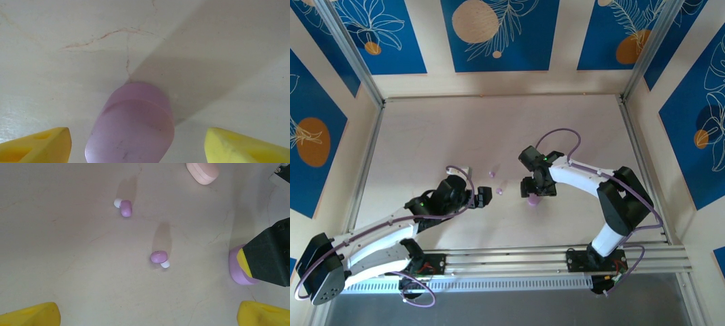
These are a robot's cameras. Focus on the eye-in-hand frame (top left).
[INFO] tool tip to the purple charging case at x=131, y=139: 1 inch
